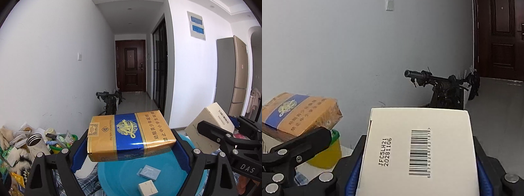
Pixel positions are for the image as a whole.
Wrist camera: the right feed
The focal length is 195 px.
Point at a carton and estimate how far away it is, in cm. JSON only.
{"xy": [297, 115], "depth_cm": 13.7}
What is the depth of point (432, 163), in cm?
8.7
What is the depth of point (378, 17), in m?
1.193
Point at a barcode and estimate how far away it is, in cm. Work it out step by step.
Location: (417, 163)
Opposite edges: (409, 152), (430, 153)
Span in the image = sqrt((430 - 409)**2 + (153 - 152)**2) = 21 px
True span ~ 1.0 cm
Distance = focal length * true span / span in the image = 195 * 1.0 / 21 = 9.3 cm
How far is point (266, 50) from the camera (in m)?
0.579
